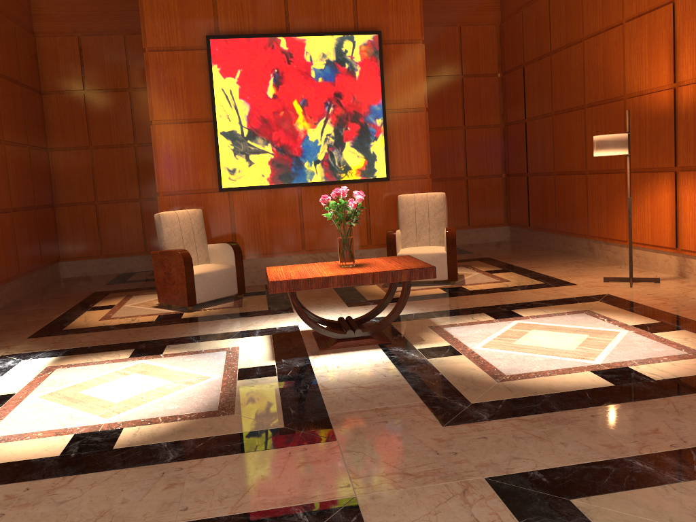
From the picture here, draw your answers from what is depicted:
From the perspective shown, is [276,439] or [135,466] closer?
[135,466]

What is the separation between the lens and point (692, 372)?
332cm

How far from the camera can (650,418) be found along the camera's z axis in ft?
9.09

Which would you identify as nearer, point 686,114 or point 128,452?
point 128,452

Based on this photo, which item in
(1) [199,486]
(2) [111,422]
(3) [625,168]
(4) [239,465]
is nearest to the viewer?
(1) [199,486]

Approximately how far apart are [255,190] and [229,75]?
1320mm

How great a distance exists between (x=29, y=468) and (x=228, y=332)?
7.53 ft

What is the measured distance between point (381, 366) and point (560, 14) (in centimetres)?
594

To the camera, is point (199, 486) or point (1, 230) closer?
point (199, 486)

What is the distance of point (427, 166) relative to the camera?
7291 millimetres

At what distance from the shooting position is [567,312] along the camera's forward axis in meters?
4.83

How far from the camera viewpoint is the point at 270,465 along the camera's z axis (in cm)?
255

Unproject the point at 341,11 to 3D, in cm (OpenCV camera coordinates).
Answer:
(-7, -261, 697)

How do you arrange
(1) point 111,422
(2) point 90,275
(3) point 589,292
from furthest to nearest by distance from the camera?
(2) point 90,275, (3) point 589,292, (1) point 111,422

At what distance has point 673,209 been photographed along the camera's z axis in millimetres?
5925

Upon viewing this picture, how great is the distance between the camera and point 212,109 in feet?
22.2

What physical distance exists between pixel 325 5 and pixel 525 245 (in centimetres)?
462

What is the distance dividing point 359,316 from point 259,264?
2264mm

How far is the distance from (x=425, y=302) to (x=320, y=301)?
1046 mm

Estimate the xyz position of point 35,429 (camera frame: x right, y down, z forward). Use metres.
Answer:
(-1.62, 1.00, 3.11)

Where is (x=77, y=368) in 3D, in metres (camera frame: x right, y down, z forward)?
(-1.88, 0.91, 4.18)

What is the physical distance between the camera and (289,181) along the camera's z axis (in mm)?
6981

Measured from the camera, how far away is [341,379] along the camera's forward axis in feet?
11.7
